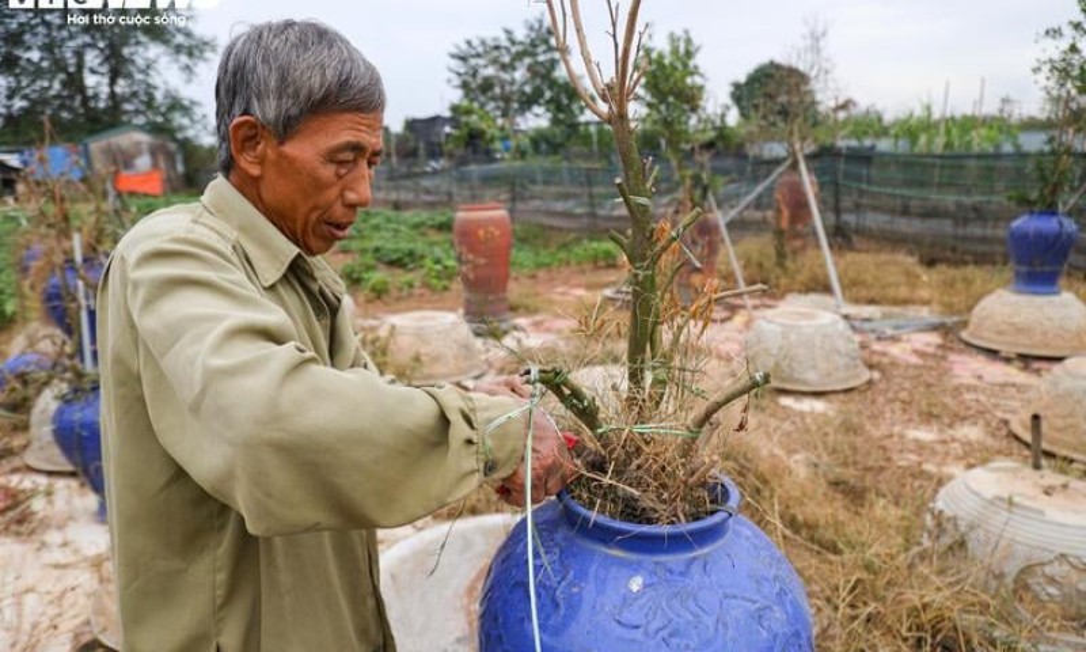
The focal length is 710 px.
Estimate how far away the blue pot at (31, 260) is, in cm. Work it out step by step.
Edge pixels: (41, 245), (20, 271)
True size ≈ 24.8 cm
Size in pixels = √((41 − 20)² + (271 − 245)²) = 33 px
Distance = focal length × true size / size in pixels = 710 × 24.8 / 33 = 533.6 cm
